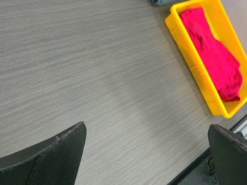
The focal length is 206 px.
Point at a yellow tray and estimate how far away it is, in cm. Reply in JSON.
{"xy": [195, 68], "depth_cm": 62.3}
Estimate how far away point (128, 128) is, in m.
0.498
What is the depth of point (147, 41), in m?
0.583
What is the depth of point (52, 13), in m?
0.453
